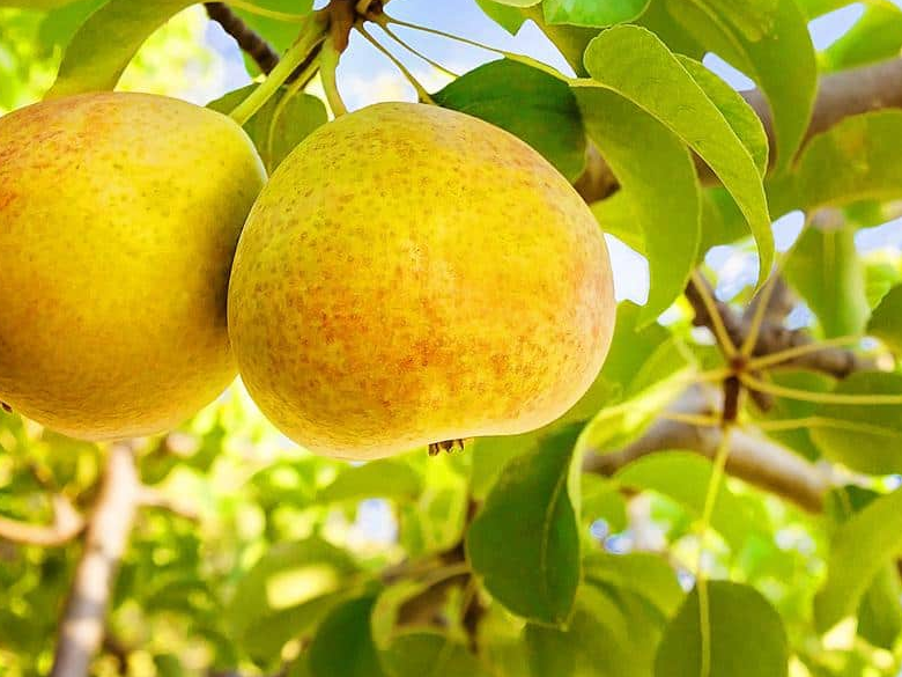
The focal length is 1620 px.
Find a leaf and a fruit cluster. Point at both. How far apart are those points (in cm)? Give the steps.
Leaf: at (682, 117), depth ≈ 30.8 cm
Fruit cluster: at (258, 272), depth ≈ 31.6 cm
Offset in the image plane ≈ 8.6 cm
Depth offset = 31.6 - 30.8 = 0.8 cm
Straight-line distance = √(offset in the image plane² + depth offset²) = √(8.6² + 0.8²) = 8.6 cm
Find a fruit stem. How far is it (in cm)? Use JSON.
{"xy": [285, 66], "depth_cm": 38.6}
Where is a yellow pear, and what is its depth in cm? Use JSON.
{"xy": [415, 287], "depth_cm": 30.5}
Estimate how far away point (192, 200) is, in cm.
33.7
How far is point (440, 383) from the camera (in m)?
0.31
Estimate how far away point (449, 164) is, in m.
0.32
